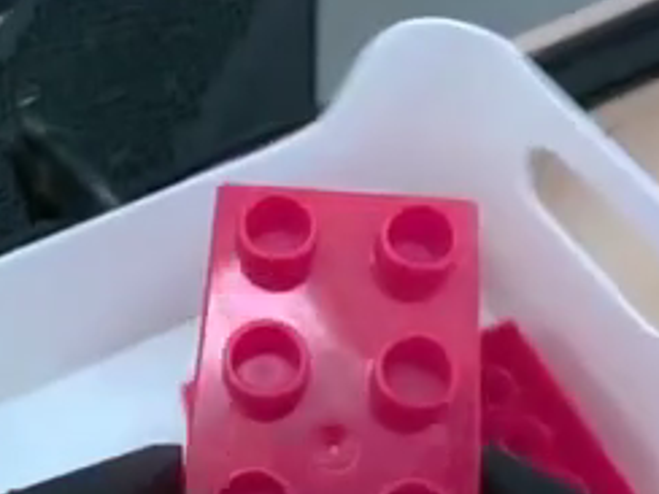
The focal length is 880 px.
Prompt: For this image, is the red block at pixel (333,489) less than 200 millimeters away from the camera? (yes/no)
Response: Yes

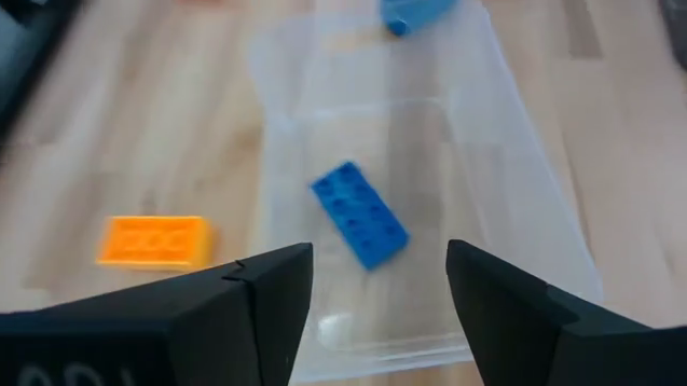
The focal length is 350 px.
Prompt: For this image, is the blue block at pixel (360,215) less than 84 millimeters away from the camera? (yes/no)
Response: No

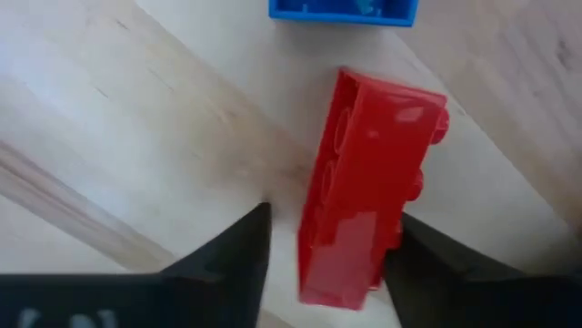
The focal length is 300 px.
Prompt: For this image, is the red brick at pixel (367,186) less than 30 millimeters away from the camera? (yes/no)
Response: No

